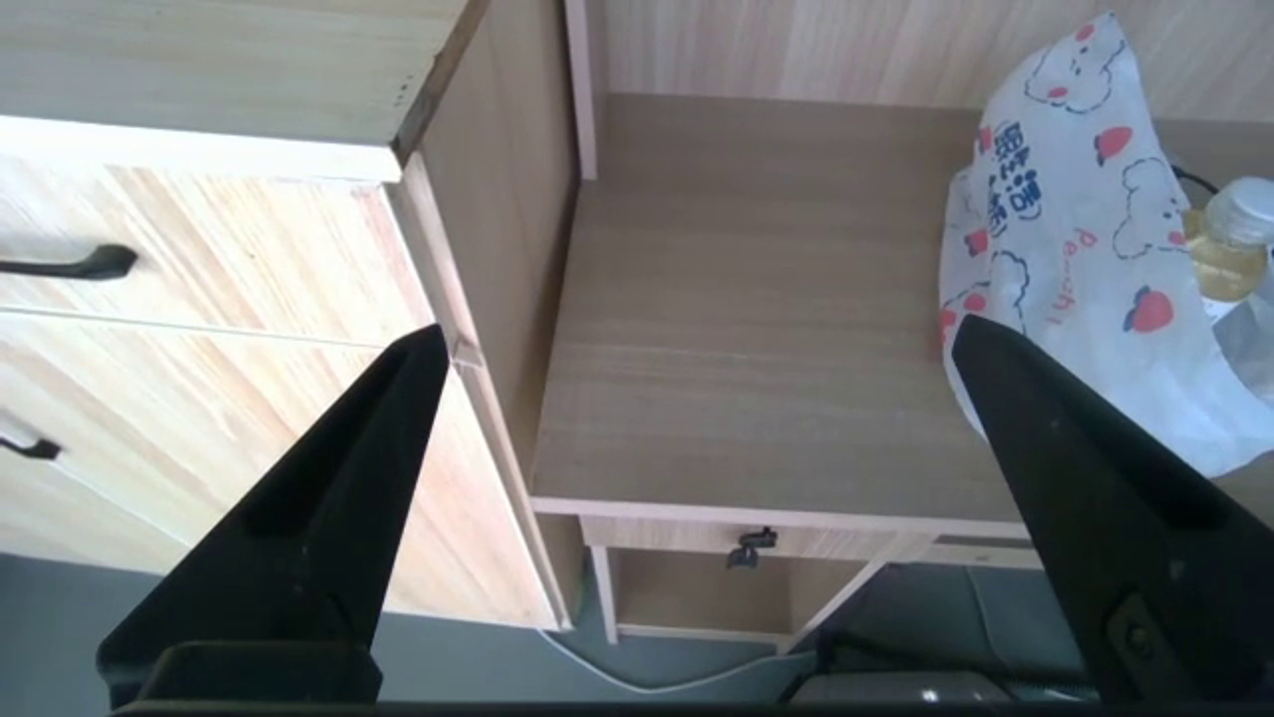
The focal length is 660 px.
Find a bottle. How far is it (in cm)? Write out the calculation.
Position in the image: (1231, 228)
Edges: (1228, 186), (1228, 313)
Size in the image = 313 - 186 = 127 px
Physical size ≈ 8.0 cm
Distance = focal length · physical size / size in the image = 660 · 8.0 / 127 = 41.6 cm
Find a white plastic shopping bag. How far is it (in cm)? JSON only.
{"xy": [1067, 265], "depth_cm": 44.5}
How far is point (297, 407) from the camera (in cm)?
46.9
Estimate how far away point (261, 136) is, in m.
0.27
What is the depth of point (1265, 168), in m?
0.66
